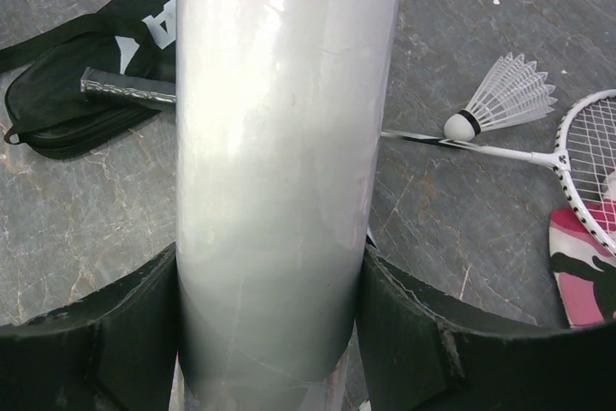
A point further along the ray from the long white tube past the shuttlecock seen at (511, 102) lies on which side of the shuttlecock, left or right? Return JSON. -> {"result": "right"}
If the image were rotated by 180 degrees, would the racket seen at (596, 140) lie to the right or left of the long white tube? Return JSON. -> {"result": "left"}
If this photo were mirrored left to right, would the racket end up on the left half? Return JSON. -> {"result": "yes"}
